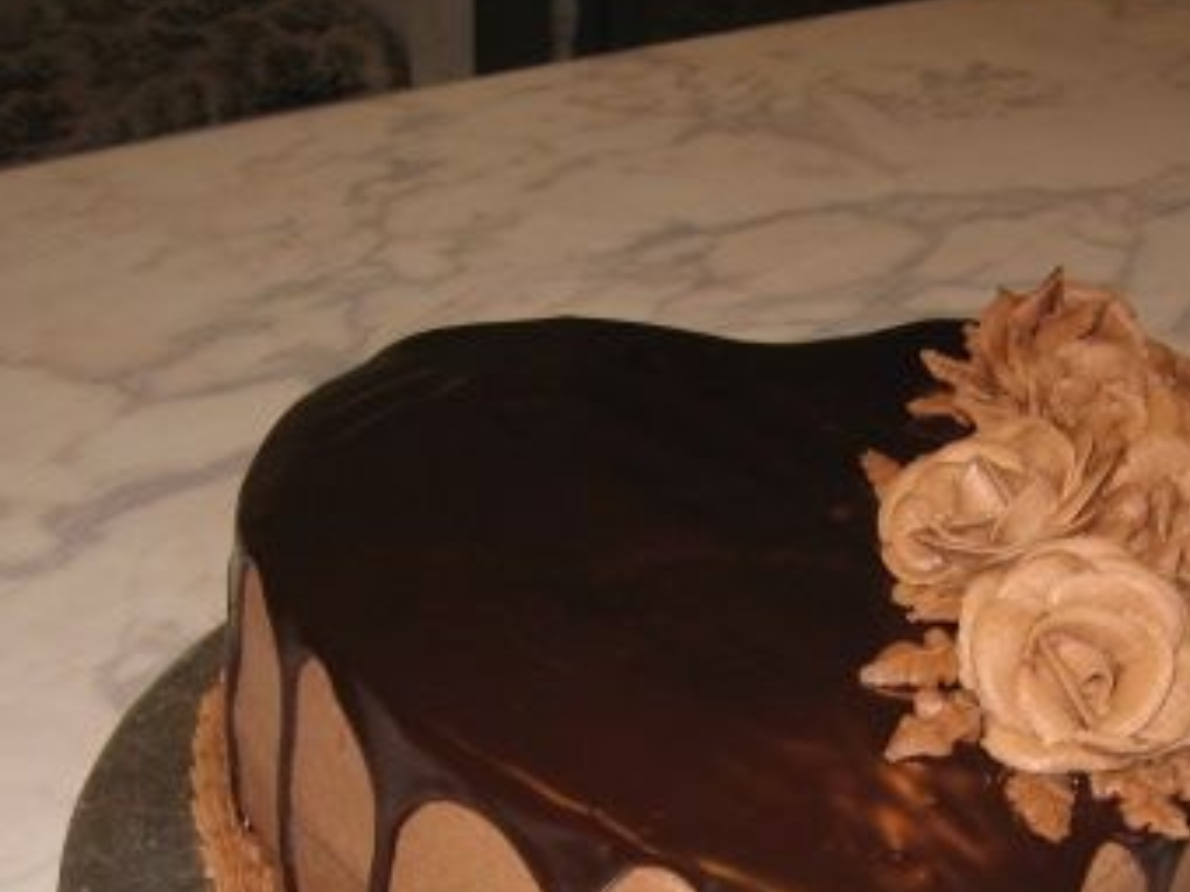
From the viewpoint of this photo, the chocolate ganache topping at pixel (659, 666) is 28.2 inches away.
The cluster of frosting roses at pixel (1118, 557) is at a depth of 27.2 inches.
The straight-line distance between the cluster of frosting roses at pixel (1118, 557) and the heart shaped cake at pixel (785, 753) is 2.9 inches.
